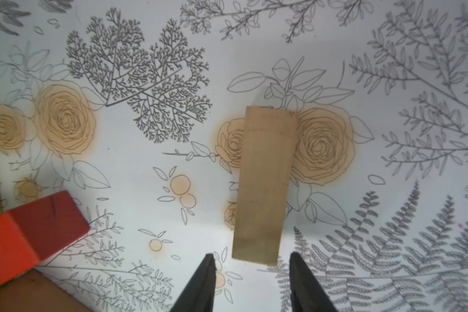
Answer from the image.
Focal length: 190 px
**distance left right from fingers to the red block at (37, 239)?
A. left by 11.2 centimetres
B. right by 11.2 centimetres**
A. left by 11.2 centimetres

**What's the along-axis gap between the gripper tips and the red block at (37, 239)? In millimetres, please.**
9 millimetres.

